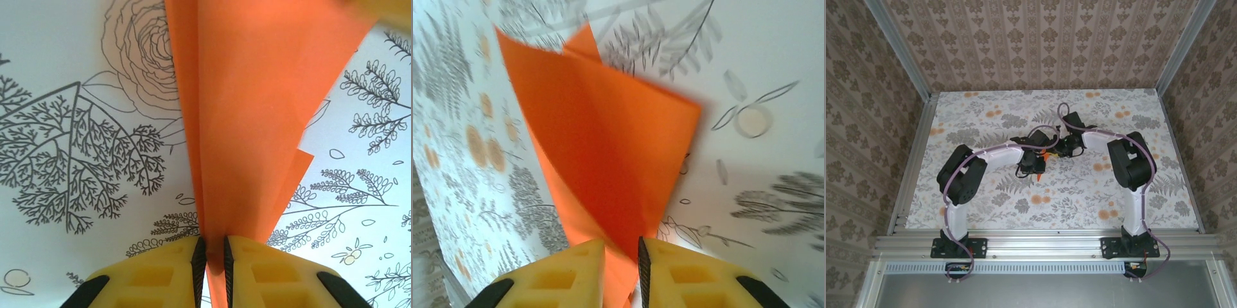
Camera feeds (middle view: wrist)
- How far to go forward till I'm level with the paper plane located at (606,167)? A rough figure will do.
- Roughly 21 millimetres ahead of the tips.
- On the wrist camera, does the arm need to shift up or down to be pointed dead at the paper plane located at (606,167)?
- It's up.
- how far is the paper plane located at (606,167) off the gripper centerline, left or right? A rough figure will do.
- For the paper plane located at (606,167): 7 millimetres to the left.
